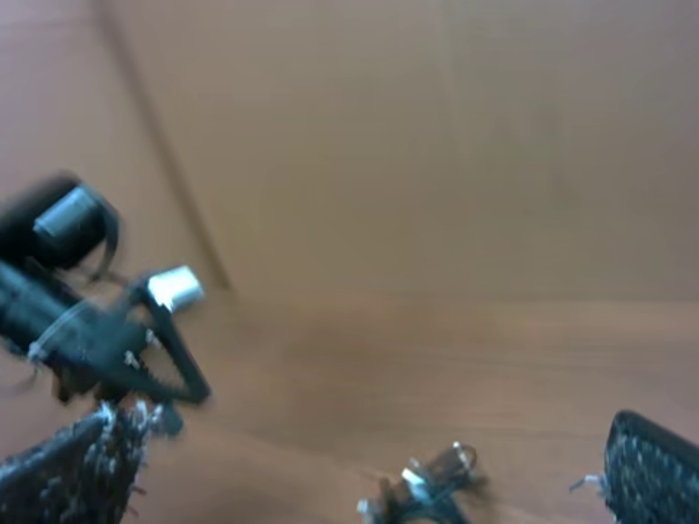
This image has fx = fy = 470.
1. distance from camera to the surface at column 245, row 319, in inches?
43.5 in
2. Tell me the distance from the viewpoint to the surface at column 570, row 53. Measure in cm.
56.8 cm
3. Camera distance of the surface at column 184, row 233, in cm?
116.7 cm
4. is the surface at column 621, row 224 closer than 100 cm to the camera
yes
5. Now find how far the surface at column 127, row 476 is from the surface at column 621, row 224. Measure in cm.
69.5 cm
